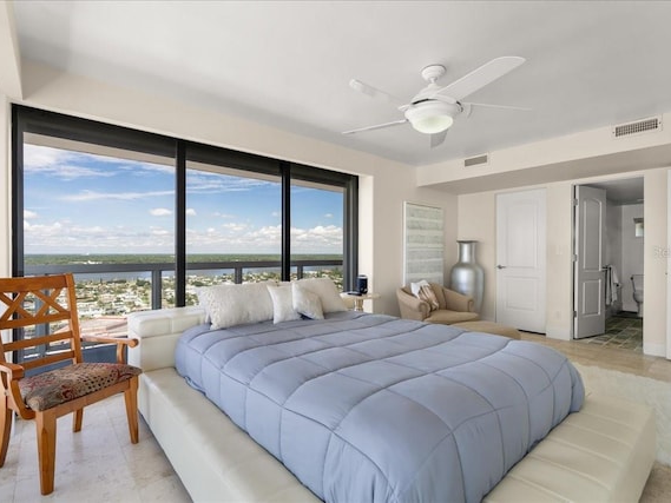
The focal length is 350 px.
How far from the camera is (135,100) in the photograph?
2870mm

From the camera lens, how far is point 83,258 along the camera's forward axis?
3.02 meters

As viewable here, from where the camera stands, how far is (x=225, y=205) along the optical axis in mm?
4083

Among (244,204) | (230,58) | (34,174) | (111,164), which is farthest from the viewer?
(244,204)

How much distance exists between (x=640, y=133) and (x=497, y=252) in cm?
259

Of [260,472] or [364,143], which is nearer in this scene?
[260,472]

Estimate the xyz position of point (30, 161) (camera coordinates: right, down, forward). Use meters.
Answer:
(-2.45, -0.72, 2.78)

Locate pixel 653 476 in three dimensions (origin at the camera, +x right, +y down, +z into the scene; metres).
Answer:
(1.76, 1.24, 1.94)

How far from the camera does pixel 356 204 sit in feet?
16.0

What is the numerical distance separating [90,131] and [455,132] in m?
3.49

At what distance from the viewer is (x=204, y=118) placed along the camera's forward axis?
327 cm

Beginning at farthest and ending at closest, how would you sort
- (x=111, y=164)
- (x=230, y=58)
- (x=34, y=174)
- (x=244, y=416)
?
(x=111, y=164), (x=34, y=174), (x=230, y=58), (x=244, y=416)

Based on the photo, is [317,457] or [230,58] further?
[230,58]

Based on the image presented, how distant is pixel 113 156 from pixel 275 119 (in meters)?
1.52

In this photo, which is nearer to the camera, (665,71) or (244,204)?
(665,71)

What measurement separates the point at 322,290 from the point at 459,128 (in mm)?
2246

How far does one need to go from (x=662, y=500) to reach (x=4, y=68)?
4237 millimetres

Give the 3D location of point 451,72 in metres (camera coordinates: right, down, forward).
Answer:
(0.83, -1.29, 2.52)

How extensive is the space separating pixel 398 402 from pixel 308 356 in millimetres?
712

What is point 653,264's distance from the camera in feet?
13.8

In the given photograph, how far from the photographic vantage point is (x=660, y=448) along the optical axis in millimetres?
2202

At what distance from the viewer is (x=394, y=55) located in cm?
234

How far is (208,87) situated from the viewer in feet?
9.25
